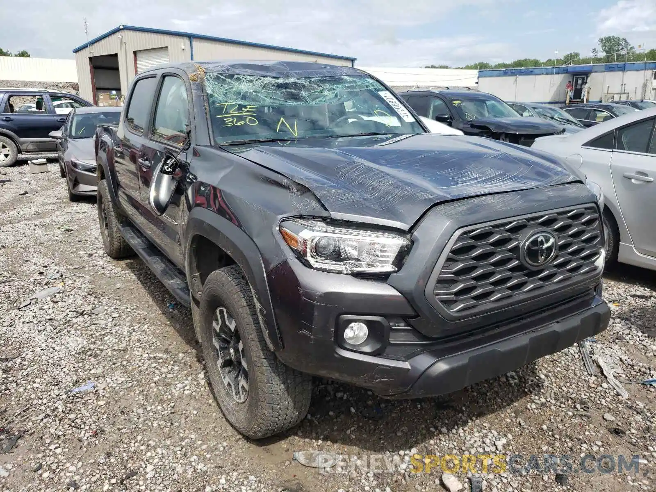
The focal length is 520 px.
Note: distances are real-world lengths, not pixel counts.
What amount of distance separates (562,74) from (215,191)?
3856cm

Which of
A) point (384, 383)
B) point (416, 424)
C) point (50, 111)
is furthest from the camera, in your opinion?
point (50, 111)

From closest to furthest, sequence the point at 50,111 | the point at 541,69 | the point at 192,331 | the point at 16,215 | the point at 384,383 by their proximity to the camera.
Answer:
the point at 384,383 < the point at 192,331 < the point at 16,215 < the point at 50,111 < the point at 541,69

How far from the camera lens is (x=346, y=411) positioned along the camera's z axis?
2906 millimetres

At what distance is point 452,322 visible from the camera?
203 centimetres

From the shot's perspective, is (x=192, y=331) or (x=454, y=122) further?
(x=454, y=122)

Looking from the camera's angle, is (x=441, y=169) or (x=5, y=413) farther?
(x=5, y=413)

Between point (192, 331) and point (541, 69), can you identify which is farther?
point (541, 69)

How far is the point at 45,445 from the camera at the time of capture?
2.68 meters

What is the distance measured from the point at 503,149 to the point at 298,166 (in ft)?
3.97

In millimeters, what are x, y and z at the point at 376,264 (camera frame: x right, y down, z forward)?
(190, 72, 2008)

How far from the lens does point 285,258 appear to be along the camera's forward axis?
2.05 m

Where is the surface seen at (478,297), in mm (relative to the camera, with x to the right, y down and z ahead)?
(610, 210, 2096)

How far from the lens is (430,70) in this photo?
51.9 meters

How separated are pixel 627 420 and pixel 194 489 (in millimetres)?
2252

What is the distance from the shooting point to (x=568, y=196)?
2352 millimetres

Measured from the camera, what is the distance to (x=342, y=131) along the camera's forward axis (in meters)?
3.34

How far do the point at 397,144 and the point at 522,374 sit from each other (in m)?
1.62

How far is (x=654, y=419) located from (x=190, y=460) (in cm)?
244

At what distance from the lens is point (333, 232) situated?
2033 mm

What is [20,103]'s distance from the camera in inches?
1092

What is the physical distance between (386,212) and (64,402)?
2.29 m

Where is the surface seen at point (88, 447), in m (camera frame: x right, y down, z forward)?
(-1.22, 1.03, 2.65)
